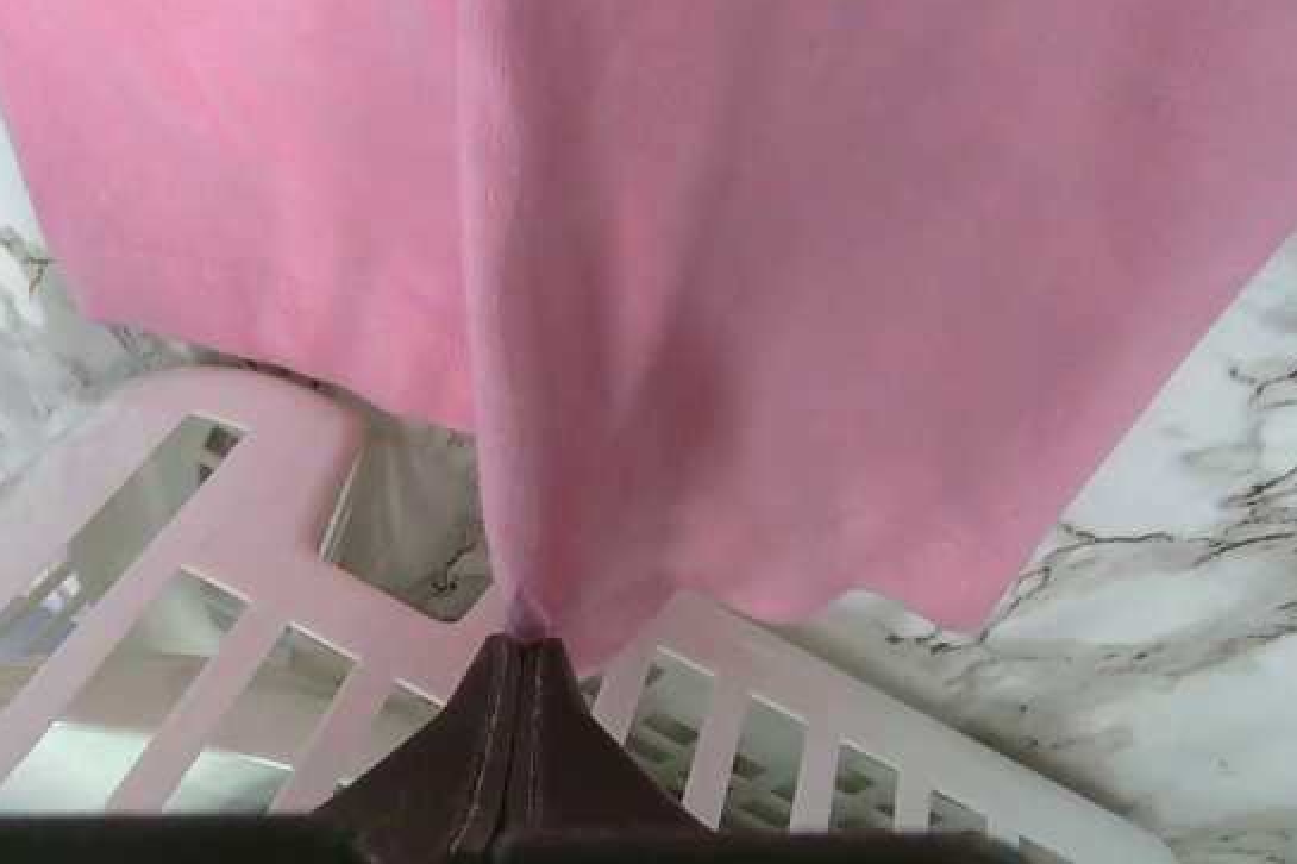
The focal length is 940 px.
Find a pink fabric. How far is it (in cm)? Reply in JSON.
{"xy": [796, 263], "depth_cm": 14.5}
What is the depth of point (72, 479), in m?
0.184
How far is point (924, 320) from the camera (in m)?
0.145
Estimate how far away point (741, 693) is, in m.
0.196
